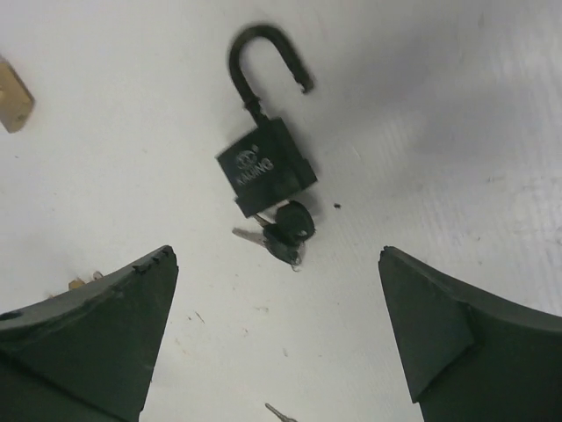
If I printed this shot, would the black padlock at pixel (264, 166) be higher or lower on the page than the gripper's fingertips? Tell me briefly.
The black padlock at pixel (264, 166) is higher in the shot.

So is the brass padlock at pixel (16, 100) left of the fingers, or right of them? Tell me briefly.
Should be left.

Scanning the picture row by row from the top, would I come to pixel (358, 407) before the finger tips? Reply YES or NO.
NO.

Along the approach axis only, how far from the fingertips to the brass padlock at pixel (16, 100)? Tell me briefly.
Roughly 20.8 centimetres ahead of the tips.

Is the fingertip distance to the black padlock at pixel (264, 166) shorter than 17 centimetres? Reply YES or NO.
YES.

